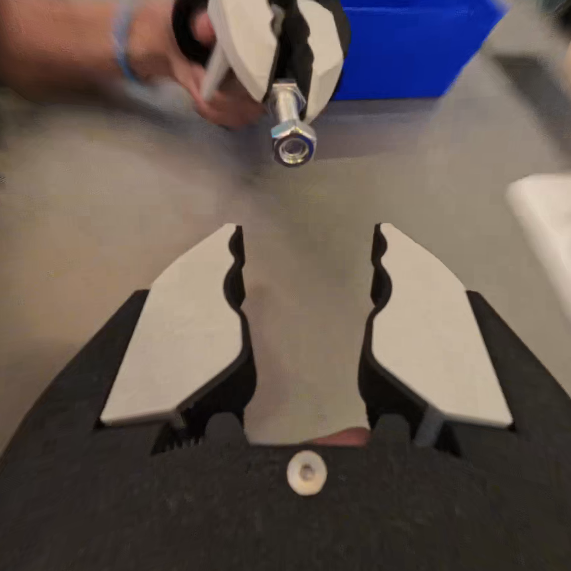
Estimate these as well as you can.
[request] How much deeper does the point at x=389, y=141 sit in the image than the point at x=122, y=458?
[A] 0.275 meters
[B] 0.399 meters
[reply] [A] 0.275 meters
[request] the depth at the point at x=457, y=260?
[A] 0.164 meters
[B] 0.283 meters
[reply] [B] 0.283 meters
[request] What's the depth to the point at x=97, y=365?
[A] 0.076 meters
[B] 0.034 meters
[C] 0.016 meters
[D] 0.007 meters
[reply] [A] 0.076 meters
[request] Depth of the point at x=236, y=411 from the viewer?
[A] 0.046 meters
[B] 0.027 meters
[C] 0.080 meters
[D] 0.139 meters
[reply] [C] 0.080 meters
